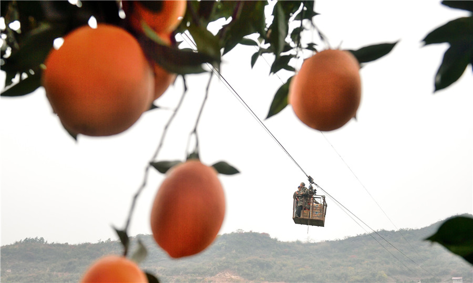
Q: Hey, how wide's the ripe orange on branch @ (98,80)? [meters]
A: ~0.079 meters.
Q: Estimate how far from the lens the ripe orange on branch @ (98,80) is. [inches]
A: ~12.8 inches.
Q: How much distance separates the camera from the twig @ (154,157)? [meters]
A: ~0.402 meters.
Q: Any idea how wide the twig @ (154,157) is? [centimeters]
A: ~0.3 centimeters.
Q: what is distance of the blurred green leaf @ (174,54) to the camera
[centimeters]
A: ~33.3 centimeters.
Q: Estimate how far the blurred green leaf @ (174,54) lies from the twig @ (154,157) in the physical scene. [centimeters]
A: ~10.9 centimeters.
